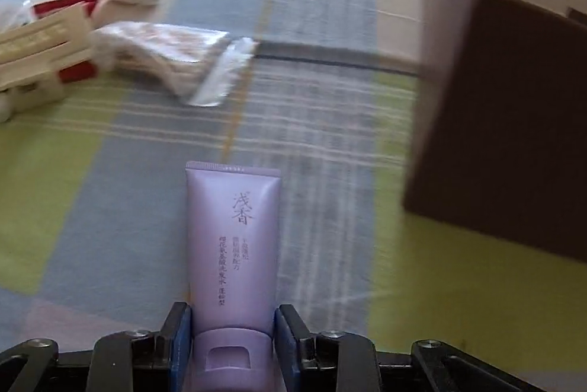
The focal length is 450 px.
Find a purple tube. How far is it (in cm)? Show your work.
Location: (232, 203)
Opposite edges: (189, 284), (275, 284)
Apparent size = 275 - 189 = 86 px
Real size ≈ 2.6 cm
Depth = focal length × real size / apparent size = 450 × 2.6 / 86 = 13.6 cm
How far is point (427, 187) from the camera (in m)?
0.17
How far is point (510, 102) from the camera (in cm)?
12.1
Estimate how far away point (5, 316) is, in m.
0.18
